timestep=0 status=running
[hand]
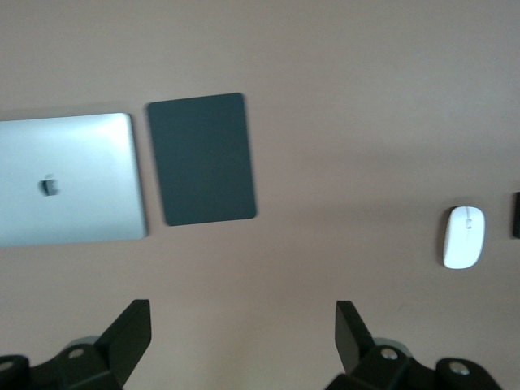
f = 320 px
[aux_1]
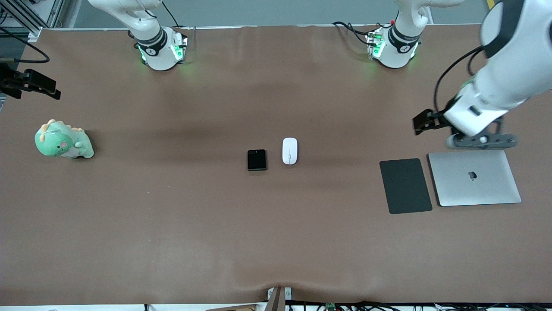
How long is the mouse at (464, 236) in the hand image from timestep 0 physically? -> 11.1 centimetres
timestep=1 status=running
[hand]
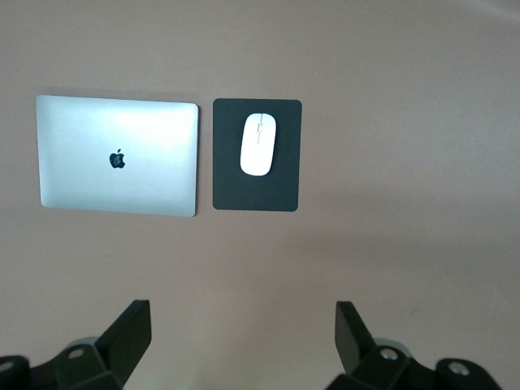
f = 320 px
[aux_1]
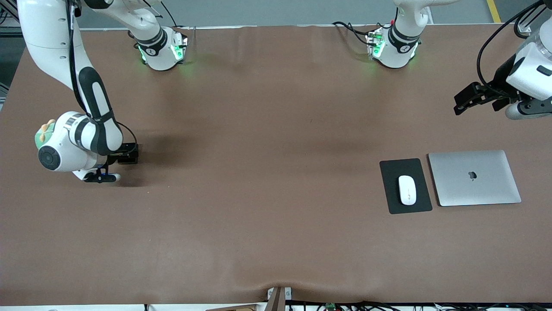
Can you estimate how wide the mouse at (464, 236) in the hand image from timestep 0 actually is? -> 6.7 centimetres
